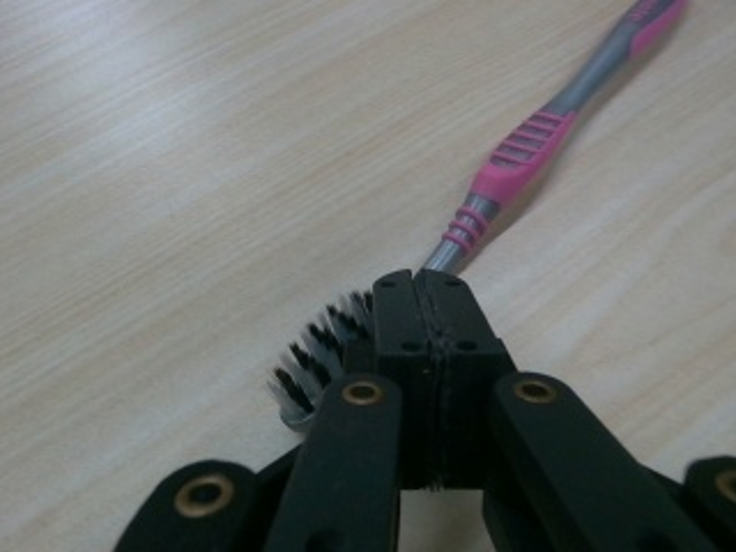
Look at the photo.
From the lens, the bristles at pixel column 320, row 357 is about 10 centimetres away.
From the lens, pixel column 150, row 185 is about 15 centimetres away.
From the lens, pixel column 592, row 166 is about 13 centimetres away.
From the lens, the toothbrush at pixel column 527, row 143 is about 13 centimetres away.
